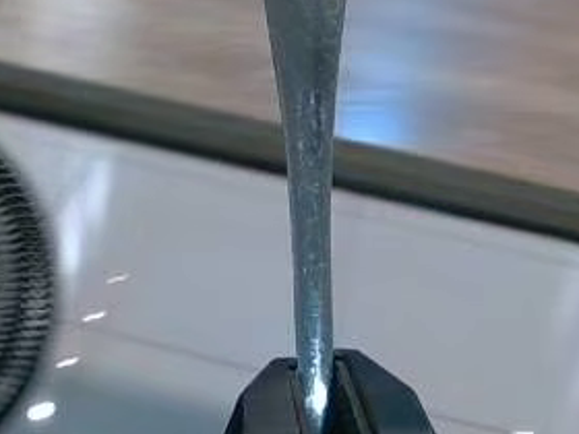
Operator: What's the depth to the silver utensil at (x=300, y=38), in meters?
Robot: 0.115 meters
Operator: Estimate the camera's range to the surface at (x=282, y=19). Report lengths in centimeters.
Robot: 11.7 centimeters
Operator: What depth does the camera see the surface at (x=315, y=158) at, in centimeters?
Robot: 10.9 centimeters
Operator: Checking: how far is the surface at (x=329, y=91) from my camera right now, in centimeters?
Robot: 11.3 centimeters
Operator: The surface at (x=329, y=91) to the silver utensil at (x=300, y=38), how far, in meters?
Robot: 0.009 meters
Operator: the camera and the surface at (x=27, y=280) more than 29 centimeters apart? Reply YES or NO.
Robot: YES
